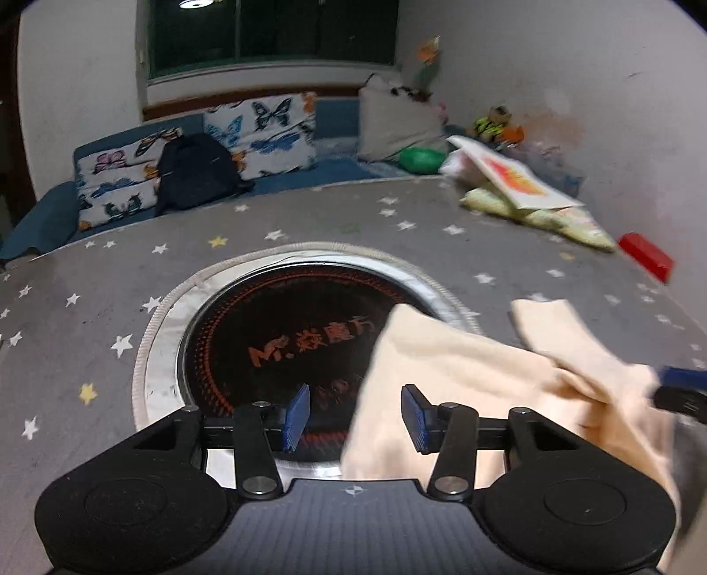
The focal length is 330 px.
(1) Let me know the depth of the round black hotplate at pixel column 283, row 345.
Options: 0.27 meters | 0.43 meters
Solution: 0.27 meters
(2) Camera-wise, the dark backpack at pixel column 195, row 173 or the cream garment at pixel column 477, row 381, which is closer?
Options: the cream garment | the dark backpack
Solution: the cream garment
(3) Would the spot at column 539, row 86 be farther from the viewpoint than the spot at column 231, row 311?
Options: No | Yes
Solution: Yes
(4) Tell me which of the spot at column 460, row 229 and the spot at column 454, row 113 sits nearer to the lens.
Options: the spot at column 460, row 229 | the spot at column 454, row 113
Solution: the spot at column 460, row 229
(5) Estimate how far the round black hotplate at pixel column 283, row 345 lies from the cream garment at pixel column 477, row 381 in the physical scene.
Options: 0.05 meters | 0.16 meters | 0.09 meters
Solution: 0.16 meters
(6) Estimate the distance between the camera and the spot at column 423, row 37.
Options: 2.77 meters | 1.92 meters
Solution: 1.92 meters
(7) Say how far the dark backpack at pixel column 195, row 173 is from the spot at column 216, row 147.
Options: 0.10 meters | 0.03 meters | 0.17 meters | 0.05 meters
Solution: 0.17 meters
